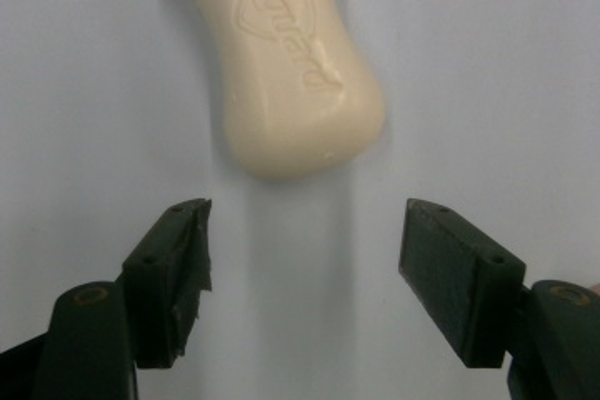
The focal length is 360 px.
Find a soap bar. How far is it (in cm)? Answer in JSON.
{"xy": [304, 97], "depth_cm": 10.1}
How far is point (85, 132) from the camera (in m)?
0.129
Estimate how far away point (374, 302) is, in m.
0.140
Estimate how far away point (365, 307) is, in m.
0.140
